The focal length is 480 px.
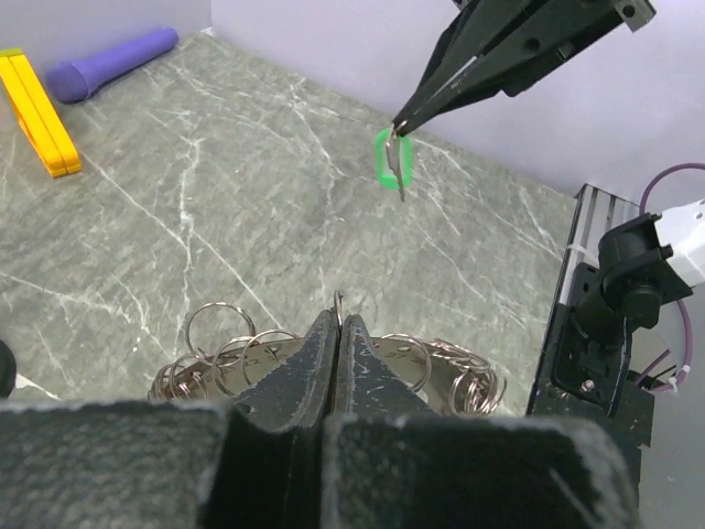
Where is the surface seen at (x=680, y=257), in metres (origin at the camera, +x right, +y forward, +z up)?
(0.291, 0.411, 0.006)

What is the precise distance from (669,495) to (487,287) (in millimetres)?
273

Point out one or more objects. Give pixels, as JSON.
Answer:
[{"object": "key", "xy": [397, 160]}]

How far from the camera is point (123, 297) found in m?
0.480

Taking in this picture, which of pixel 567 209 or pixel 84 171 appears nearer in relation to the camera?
pixel 84 171

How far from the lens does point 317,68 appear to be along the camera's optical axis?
0.828 metres

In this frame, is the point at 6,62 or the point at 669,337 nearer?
the point at 6,62

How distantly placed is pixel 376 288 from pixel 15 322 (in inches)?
13.98

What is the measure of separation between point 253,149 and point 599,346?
1.648 feet

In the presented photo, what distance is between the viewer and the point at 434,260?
589 mm

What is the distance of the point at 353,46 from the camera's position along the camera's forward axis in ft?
2.527

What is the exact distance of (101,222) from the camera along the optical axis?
535 millimetres

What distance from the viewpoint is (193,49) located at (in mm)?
794

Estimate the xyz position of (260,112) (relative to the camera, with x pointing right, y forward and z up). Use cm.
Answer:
(-13.7, 71.5, 22.7)

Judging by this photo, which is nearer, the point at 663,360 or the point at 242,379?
the point at 242,379

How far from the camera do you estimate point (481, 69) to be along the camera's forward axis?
9.84 inches

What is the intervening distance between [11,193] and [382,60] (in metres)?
0.546

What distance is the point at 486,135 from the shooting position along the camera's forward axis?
0.770 m
